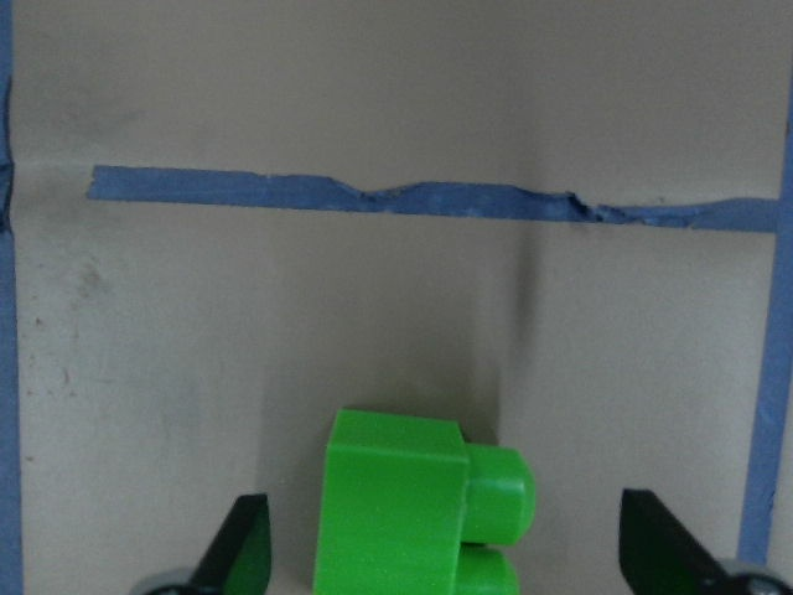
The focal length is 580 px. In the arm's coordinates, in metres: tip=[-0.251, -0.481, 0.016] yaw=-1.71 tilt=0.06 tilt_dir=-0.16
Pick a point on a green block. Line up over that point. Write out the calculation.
Green block: at (411, 492)
Going straight down, the gripper lands at: (441, 505)
Offset right in the picture: about -0.008 m
Offset up in the picture: about 0.008 m
Picture right, in the arm's axes = (cos(yaw), sin(yaw)) = (cos(-1.71), sin(-1.71)) = (-0.139, -0.990)
Picture up, in the arm's axes = (-sin(yaw), cos(yaw)) = (0.990, -0.139)
Move = offset right * picture right + offset up * picture up = -0.008 * (-0.139, -0.990) + 0.008 * (0.990, -0.139) = (0.009, 0.007) m
New position = tip + move = (-0.251, -0.481) + (0.009, 0.007) = (-0.242, -0.474) m
Distance to move = sqrt(0.009^2 + 0.007^2) = 0.011 m
Lined up already (within 0.02 m)? 0.011 < 0.02, so yes
